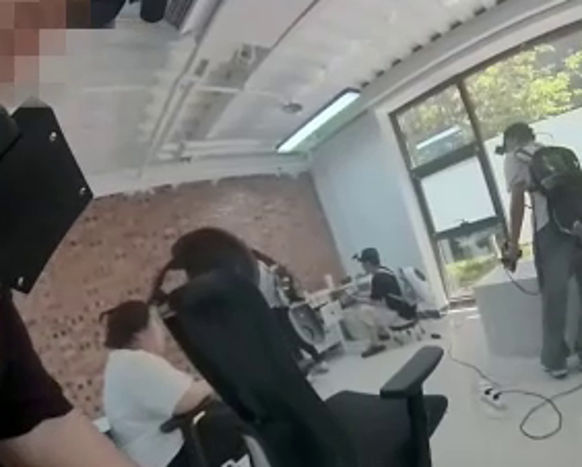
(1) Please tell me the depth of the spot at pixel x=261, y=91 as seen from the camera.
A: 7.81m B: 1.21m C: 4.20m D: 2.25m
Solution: C
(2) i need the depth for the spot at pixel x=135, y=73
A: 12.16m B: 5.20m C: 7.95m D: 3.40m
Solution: D
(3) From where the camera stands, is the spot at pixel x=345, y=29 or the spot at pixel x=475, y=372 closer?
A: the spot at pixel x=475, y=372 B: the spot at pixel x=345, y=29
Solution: A
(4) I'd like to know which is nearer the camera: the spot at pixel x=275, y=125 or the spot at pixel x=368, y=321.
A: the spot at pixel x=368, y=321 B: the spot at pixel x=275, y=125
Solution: A
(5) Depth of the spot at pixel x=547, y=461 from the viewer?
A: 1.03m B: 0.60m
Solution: A
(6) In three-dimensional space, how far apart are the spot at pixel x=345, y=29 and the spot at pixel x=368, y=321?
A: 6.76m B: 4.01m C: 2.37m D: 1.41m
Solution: B
